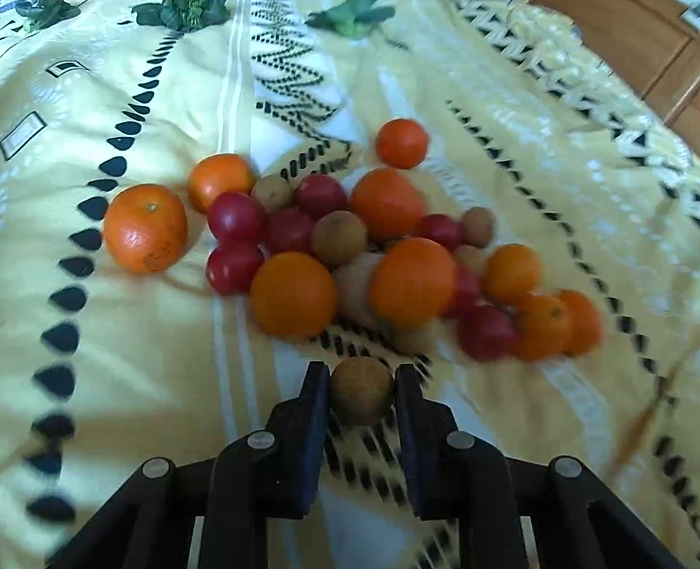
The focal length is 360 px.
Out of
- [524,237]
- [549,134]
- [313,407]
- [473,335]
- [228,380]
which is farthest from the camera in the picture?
[549,134]

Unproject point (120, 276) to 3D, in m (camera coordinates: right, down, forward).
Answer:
(-0.102, -0.004, 0.134)

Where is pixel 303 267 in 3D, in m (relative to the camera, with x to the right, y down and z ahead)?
(-0.018, -0.007, 0.139)

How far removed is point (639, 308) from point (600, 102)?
18.57 inches

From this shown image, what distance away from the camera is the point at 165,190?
0.139 meters

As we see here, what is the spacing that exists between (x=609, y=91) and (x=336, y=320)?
2.449ft

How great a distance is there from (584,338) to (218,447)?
7.62 inches

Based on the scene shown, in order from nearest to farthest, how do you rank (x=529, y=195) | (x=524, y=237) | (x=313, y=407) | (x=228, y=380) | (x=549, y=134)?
(x=313, y=407) → (x=228, y=380) → (x=524, y=237) → (x=529, y=195) → (x=549, y=134)

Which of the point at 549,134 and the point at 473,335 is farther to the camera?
the point at 549,134

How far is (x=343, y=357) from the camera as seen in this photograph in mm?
152

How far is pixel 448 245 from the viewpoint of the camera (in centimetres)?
18.9

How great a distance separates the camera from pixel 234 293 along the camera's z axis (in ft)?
0.494

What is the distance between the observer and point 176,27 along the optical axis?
30.4cm

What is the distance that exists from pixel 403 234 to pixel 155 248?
0.118m

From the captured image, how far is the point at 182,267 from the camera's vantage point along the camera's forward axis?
153 mm

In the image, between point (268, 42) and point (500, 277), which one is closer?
point (500, 277)

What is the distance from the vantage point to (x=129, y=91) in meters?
0.205

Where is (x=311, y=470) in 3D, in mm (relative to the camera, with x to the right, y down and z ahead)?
(-10, 44, 76)

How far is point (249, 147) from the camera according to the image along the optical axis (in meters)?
0.197

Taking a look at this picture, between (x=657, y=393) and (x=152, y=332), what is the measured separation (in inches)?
11.58

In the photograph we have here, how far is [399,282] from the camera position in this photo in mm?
137

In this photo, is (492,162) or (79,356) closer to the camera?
(79,356)

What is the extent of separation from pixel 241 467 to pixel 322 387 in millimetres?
42
